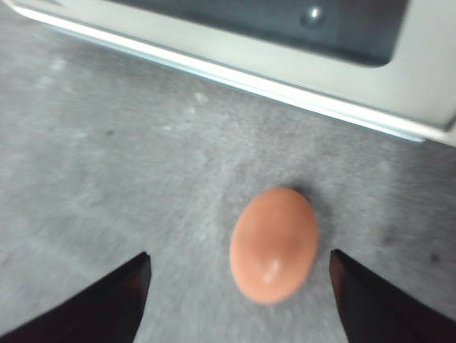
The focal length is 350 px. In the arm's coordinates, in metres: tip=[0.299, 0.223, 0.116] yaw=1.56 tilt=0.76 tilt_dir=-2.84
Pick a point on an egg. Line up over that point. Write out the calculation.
Egg: at (273, 244)
Where the gripper would land: (270, 274)
Offset right in the picture ≈ 0.002 m
Offset up in the picture ≈ 0.014 m
Picture right, in the arm's axes = (cos(yaw), sin(yaw)) = (cos(1.56), sin(1.56)) = (0.011, 1.000)
Picture up, in the arm's axes = (-sin(yaw), cos(yaw)) = (-1.000, 0.011)
Move = offset right * picture right + offset up * picture up = 0.002 * (0.011, 1.000) + 0.014 * (-1.000, 0.011) = (-0.014, 0.002) m
Goal = tip + move = (0.299, 0.223) + (-0.014, 0.002) = (0.285, 0.225) m
Length of the move = sqrt((-0.014)^2 + 0.002^2) = 0.014 m
Lined up before the move (within 0.02 m)? 0.014 < 0.02, so yes
